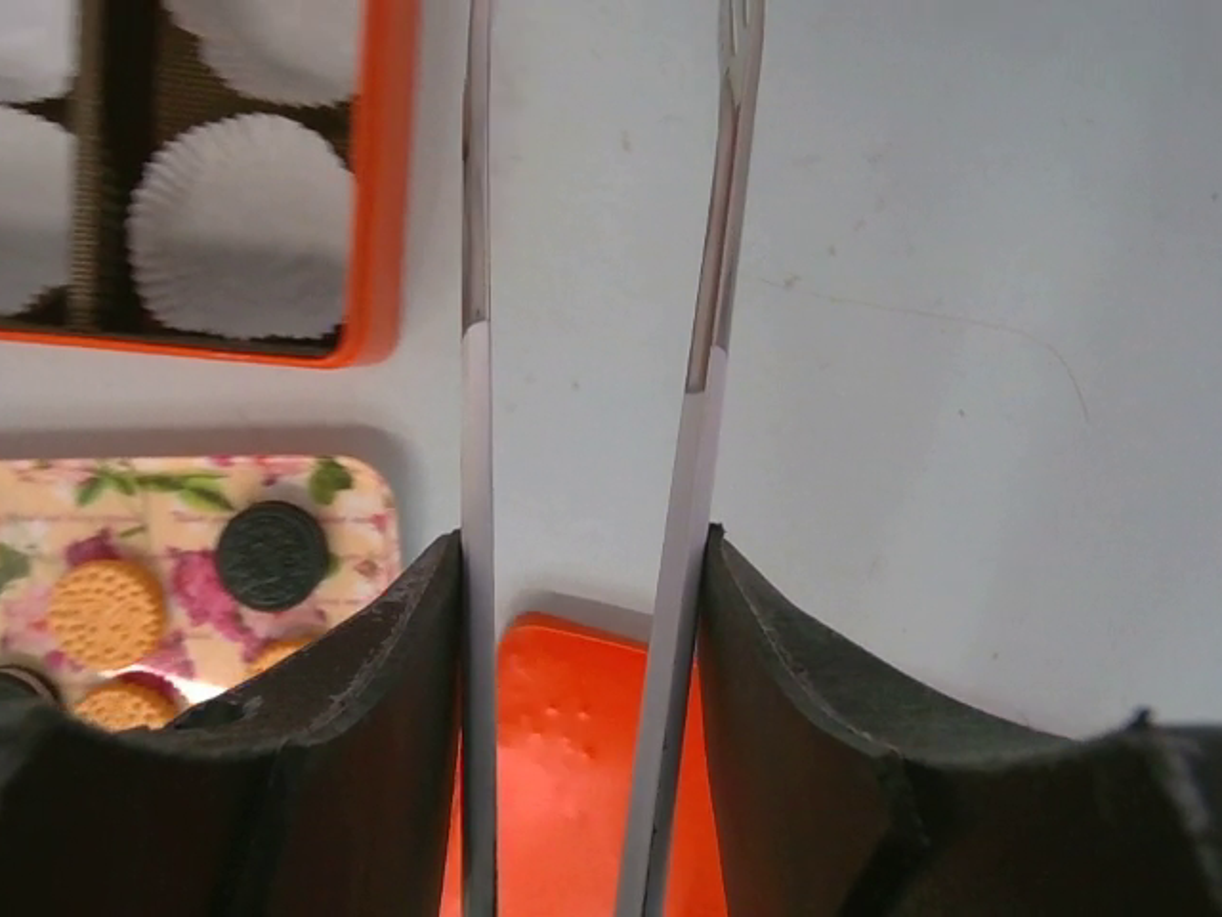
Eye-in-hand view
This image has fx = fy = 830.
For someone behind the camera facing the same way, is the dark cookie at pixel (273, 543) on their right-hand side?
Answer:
no
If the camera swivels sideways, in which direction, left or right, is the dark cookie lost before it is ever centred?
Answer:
right
